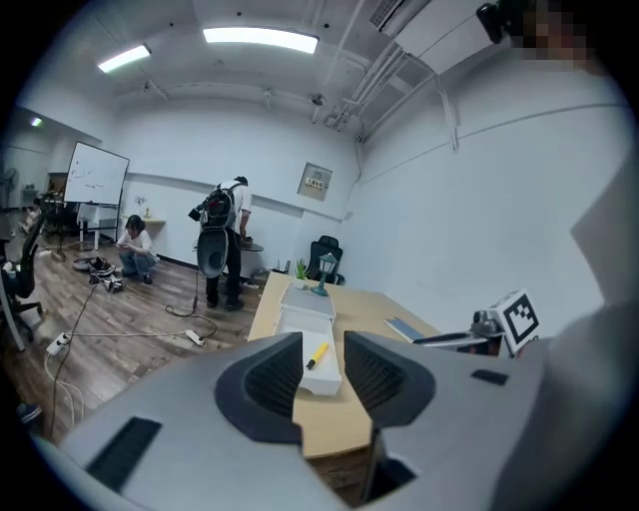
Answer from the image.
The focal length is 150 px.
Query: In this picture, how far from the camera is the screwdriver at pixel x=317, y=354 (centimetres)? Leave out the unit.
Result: 36.9
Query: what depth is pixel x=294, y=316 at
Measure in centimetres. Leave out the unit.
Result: 47.8
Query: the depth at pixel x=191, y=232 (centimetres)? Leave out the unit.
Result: 208.8
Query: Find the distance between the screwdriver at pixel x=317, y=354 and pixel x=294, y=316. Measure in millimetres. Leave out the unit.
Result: 150
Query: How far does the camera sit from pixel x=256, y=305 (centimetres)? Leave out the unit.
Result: 187.1
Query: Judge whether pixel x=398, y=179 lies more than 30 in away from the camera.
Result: Yes
